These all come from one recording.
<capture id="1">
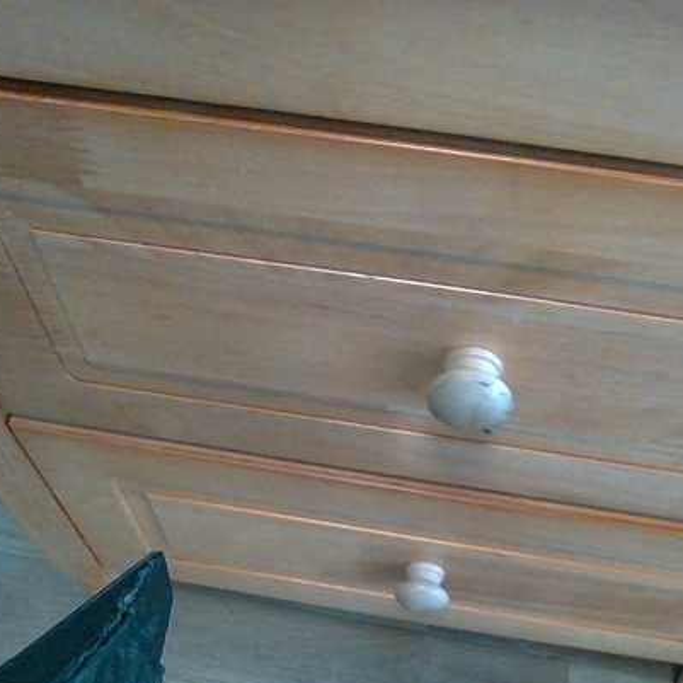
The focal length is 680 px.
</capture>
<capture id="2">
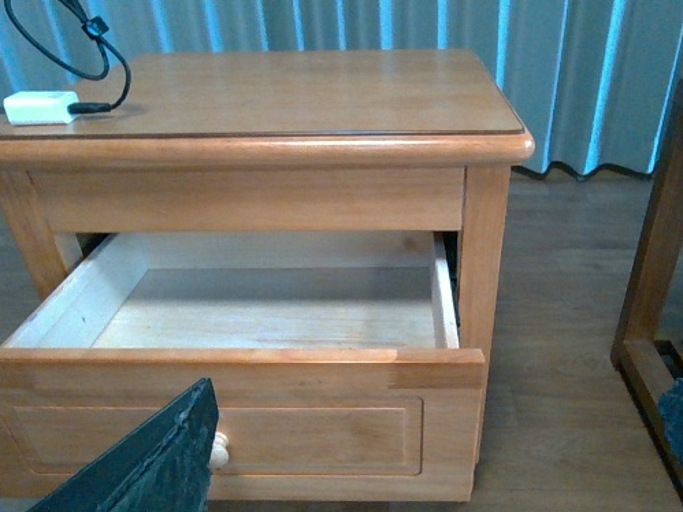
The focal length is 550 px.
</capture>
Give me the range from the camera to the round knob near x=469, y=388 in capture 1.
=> From the look of it, the round knob near x=469, y=388 in capture 1 is 195mm from the camera.
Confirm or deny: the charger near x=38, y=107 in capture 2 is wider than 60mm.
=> nope
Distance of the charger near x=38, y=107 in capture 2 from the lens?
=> The charger near x=38, y=107 in capture 2 lies at roughly 459mm from the camera.
